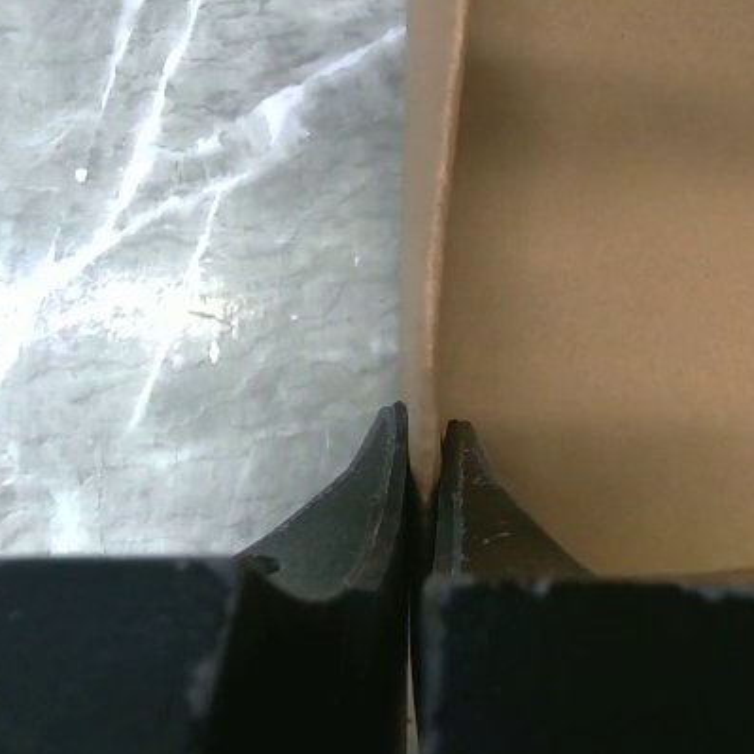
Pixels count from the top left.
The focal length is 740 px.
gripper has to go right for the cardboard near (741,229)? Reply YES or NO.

YES

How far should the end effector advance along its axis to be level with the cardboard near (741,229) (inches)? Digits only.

2.6

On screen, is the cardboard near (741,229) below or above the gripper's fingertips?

above

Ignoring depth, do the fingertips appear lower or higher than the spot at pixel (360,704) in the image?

higher

